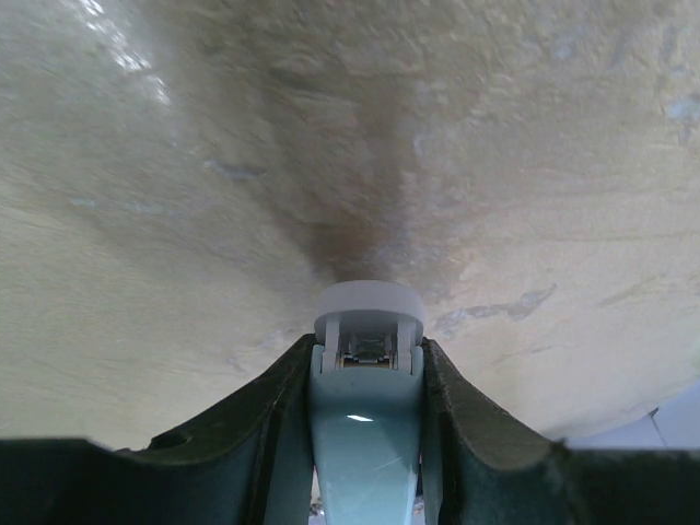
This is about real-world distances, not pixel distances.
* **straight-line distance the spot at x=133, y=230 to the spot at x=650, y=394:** 61.0 cm.
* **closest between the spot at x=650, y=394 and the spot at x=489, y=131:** The spot at x=489, y=131.
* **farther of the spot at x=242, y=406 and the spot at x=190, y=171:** The spot at x=190, y=171.
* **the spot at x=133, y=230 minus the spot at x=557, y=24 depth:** 3.0 cm.
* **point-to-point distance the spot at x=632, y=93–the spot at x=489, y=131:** 3.7 cm.
